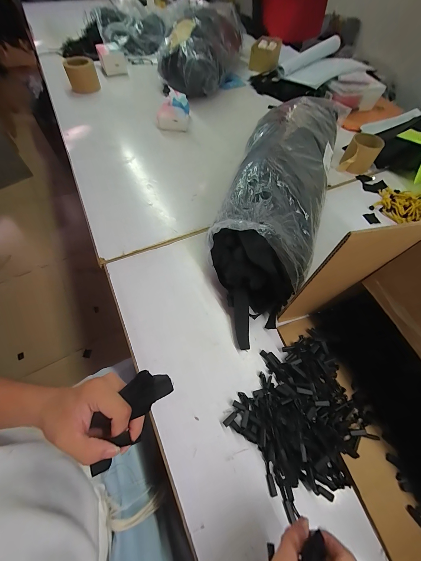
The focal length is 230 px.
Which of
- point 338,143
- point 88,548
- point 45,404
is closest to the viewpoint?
point 45,404

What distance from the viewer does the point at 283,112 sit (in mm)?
548

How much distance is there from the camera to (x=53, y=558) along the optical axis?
25.6 cm

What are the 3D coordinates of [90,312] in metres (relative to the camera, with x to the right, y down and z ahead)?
(-0.676, 0.181, 1.285)

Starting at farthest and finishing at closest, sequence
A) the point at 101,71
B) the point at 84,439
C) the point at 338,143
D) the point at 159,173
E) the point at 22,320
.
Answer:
the point at 22,320 > the point at 101,71 > the point at 338,143 > the point at 159,173 > the point at 84,439

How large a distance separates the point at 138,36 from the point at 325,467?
1.616 meters

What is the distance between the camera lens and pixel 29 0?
150.5cm

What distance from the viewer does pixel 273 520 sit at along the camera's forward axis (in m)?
0.295

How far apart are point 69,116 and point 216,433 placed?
3.810 ft

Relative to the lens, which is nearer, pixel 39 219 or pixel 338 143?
pixel 338 143

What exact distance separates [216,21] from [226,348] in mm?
1261

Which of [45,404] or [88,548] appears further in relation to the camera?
[88,548]

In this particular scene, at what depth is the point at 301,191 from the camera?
42.3 centimetres

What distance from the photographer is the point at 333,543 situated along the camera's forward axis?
0.231 meters

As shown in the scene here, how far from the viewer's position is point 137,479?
0.387 metres

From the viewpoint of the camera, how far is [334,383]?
37.0 cm

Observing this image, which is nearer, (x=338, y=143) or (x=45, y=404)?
(x=45, y=404)

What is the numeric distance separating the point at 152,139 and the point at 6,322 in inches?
49.06

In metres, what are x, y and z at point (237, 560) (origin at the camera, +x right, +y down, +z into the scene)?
(0.033, 0.342, 0.279)

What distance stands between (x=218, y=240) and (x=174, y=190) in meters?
0.254

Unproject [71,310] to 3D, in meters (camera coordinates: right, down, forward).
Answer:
(-0.781, 0.170, 1.283)

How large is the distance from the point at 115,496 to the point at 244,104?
1.193 m

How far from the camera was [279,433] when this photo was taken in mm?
318
